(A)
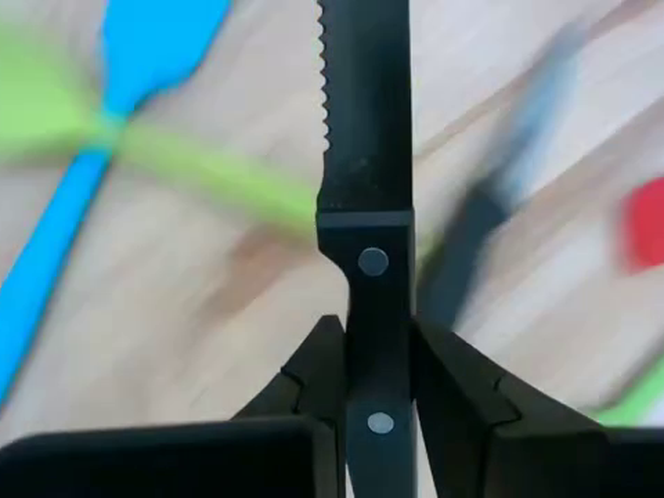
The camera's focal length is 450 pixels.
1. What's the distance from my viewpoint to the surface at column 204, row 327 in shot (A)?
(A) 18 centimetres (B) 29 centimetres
(A) 18 centimetres
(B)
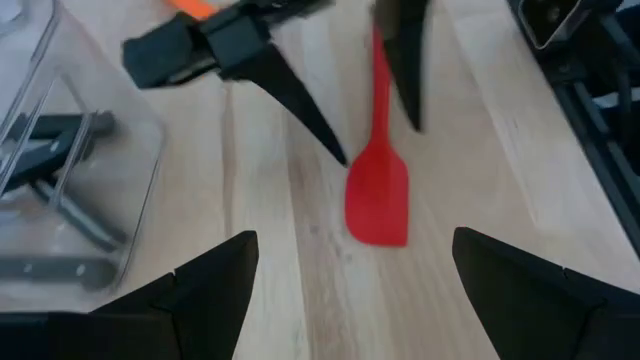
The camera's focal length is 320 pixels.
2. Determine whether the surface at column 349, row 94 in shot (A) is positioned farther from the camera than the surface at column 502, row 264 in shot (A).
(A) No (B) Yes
(A) No
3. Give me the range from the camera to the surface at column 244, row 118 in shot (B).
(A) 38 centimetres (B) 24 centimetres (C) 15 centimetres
(B) 24 centimetres
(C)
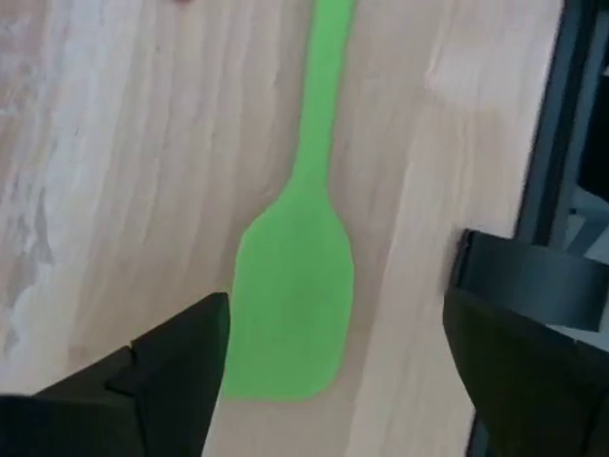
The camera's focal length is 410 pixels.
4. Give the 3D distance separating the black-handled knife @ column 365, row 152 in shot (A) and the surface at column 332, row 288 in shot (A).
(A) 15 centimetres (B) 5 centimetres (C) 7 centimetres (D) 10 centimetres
(D) 10 centimetres
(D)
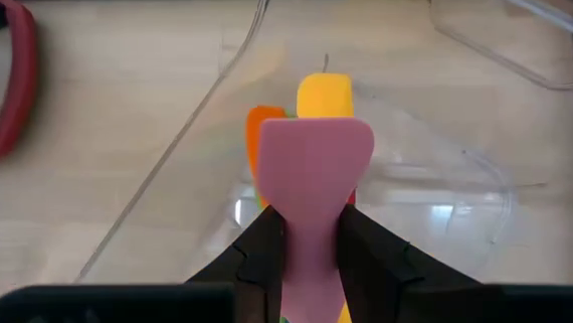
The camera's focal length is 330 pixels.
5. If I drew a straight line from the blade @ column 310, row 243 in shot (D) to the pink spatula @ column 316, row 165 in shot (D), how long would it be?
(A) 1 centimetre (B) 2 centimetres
(B) 2 centimetres
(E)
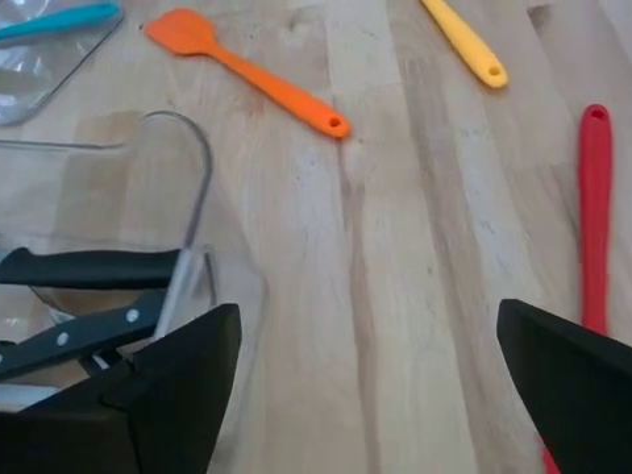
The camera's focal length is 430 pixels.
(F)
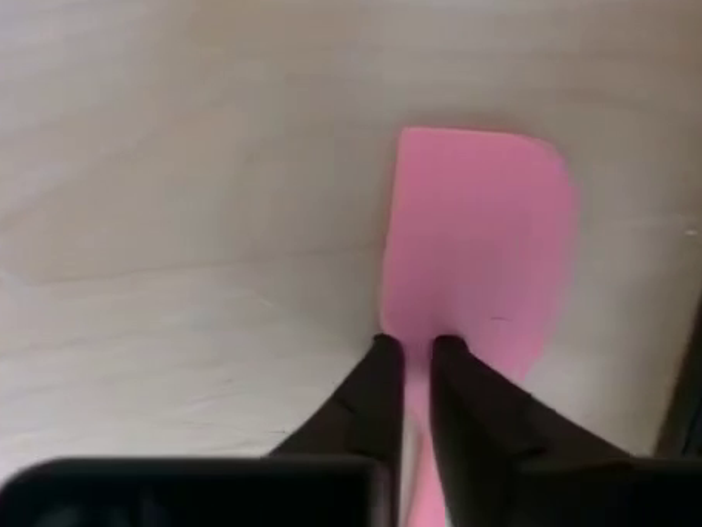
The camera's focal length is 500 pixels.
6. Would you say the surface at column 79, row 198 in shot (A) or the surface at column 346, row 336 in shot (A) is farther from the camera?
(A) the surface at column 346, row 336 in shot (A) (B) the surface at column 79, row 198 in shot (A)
(B) the surface at column 79, row 198 in shot (A)
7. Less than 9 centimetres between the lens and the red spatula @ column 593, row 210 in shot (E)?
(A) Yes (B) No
(B) No
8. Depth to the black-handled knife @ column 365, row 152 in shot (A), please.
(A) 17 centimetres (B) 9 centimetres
(B) 9 centimetres
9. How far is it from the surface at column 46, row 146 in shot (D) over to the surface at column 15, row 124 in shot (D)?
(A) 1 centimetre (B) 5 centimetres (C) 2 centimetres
(C) 2 centimetres
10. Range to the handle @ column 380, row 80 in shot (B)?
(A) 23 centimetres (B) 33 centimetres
(A) 23 centimetres
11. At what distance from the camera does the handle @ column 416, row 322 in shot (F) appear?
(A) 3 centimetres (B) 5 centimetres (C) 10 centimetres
(C) 10 centimetres
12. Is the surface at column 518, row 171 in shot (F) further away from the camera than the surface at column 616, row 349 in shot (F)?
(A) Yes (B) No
(B) No
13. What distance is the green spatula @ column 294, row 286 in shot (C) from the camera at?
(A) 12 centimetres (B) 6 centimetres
(A) 12 centimetres
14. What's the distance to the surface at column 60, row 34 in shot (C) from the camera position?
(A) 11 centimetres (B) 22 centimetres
(A) 11 centimetres
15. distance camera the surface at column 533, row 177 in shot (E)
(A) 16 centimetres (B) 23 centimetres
(B) 23 centimetres
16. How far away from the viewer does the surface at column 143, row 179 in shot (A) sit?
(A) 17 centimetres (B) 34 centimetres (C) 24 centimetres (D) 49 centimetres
(A) 17 centimetres
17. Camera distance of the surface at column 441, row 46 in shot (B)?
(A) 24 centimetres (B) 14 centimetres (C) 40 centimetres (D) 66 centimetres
(A) 24 centimetres
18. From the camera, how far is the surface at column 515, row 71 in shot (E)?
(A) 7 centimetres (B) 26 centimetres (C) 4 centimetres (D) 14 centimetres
(B) 26 centimetres
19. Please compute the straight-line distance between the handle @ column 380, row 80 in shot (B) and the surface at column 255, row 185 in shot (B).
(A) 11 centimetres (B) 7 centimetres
(A) 11 centimetres
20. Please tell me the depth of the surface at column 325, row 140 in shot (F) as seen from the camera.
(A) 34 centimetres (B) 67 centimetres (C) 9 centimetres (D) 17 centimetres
(C) 9 centimetres
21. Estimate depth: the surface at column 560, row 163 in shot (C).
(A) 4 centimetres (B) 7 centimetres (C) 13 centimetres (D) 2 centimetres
(C) 13 centimetres
